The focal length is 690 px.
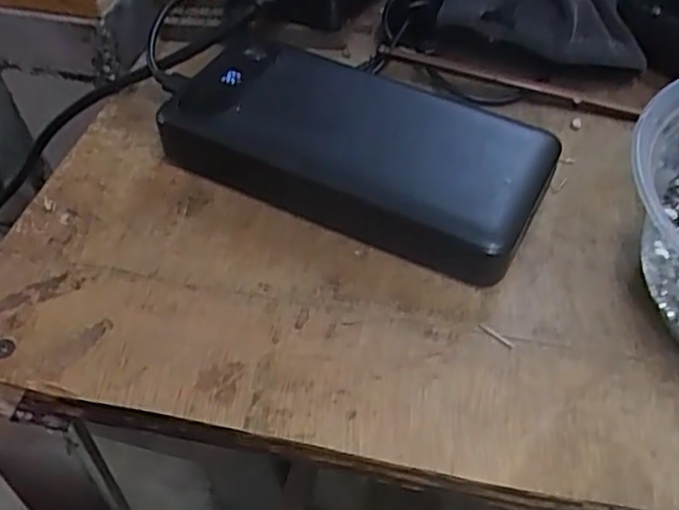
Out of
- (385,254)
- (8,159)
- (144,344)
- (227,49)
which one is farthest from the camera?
(8,159)

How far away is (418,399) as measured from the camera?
0.229 metres

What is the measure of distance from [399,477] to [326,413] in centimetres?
3.0

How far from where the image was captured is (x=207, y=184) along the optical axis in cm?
29.5

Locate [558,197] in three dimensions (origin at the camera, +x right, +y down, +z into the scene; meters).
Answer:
(0.092, -0.024, 0.291)

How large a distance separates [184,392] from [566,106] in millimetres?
220

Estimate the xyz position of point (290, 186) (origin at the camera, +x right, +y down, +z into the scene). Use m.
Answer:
(-0.020, -0.028, 0.276)

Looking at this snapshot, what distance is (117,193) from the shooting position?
11.53 inches

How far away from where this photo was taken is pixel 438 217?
249 millimetres

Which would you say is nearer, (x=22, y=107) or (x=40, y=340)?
(x=40, y=340)

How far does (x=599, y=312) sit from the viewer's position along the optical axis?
249 millimetres

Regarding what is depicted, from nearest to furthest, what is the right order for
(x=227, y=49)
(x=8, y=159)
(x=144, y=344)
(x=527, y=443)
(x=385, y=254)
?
(x=527, y=443) < (x=144, y=344) < (x=385, y=254) < (x=227, y=49) < (x=8, y=159)

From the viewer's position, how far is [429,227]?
247 millimetres

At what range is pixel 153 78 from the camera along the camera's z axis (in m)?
0.324

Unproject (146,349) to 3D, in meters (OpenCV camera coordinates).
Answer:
(-0.067, 0.033, 0.241)

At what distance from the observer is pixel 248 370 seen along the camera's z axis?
0.234 m

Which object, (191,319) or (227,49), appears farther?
(227,49)

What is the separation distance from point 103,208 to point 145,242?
0.091 feet

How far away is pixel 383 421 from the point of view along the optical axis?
0.733 ft

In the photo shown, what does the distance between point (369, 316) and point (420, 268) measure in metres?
0.029

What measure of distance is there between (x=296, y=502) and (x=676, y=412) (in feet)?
2.297

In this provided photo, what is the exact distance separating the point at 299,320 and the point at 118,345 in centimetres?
6.4

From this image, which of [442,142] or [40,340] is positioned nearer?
[40,340]
